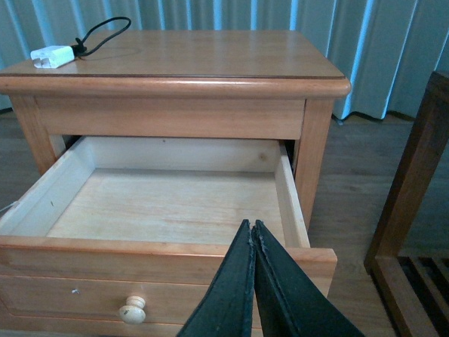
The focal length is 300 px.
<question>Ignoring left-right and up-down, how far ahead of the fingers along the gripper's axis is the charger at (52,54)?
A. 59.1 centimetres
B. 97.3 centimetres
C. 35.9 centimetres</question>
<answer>C</answer>
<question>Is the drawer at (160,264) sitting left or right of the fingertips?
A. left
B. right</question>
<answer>A</answer>
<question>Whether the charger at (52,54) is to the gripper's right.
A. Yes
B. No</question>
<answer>B</answer>
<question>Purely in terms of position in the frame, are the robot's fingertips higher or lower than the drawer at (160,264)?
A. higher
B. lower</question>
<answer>A</answer>
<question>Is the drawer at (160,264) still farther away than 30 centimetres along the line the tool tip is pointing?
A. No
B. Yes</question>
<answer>A</answer>
